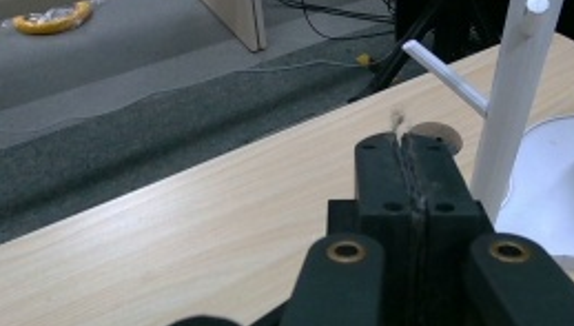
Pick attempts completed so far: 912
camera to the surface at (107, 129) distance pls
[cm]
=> 152.9 cm
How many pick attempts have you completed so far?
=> 912 pick attempts
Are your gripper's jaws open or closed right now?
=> Closed
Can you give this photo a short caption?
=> Dark gripper over a light wooden table
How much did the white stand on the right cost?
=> I can't tell its price from a photo
